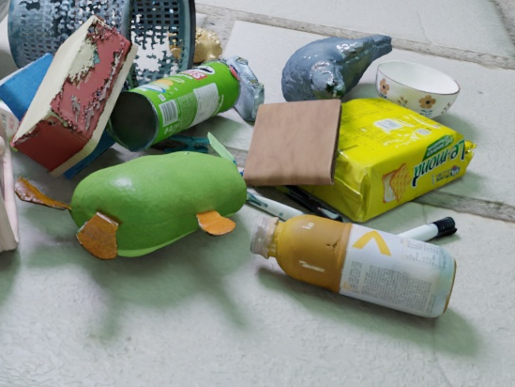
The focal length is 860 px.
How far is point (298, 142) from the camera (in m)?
0.96
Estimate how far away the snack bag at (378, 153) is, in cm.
103.8
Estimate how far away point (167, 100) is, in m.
1.00
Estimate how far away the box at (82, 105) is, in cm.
92.8
